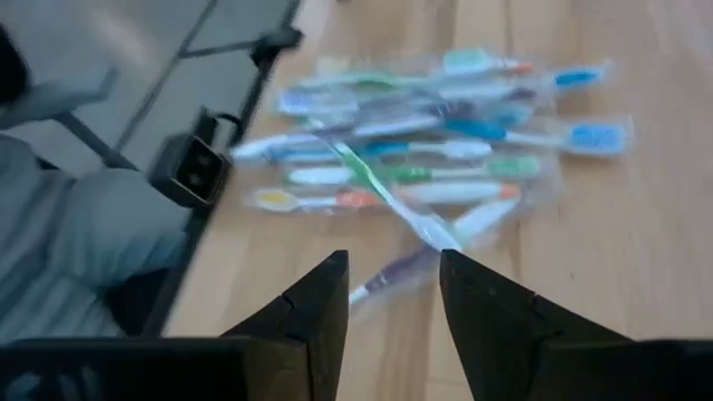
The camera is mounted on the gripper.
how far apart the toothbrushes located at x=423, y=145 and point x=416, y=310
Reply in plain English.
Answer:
My estimate is 10.8 cm.
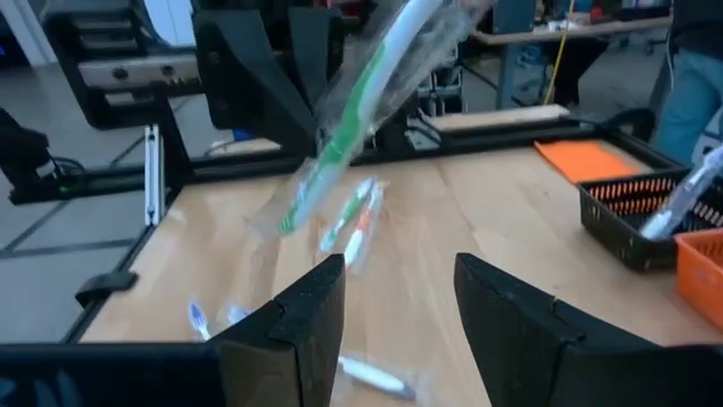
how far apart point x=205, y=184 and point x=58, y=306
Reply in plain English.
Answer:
My estimate is 149.8 cm.
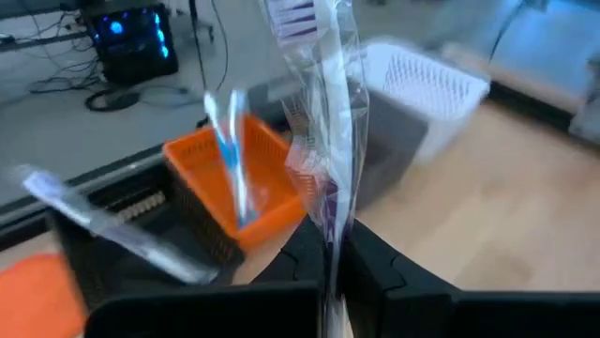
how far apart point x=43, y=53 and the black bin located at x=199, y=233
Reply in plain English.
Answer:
My estimate is 304.7 cm.
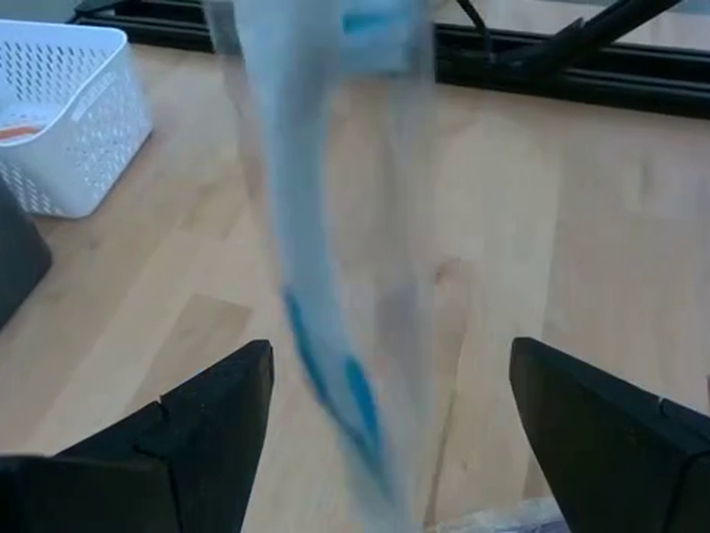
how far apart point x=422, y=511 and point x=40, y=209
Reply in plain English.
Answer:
My estimate is 35.3 cm.
